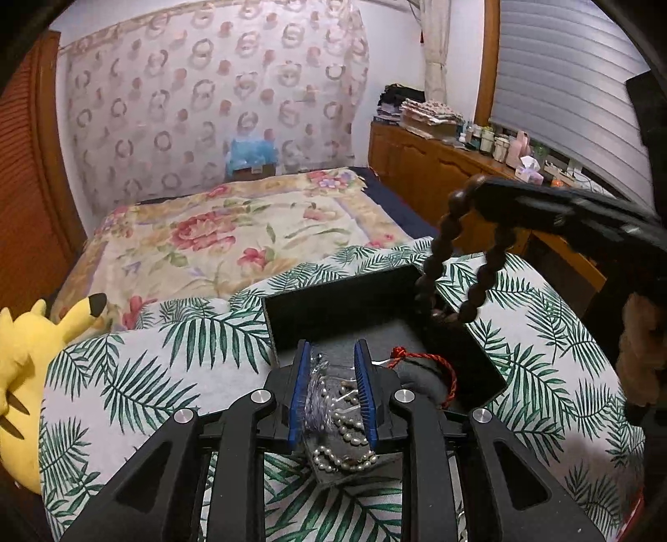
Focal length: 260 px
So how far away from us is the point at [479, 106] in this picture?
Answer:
approx. 1241 mm
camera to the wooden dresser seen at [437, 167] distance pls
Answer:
approx. 1359 mm
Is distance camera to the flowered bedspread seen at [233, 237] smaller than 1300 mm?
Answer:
yes
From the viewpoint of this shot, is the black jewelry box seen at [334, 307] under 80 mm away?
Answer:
no
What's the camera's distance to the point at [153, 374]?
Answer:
approx. 173 mm
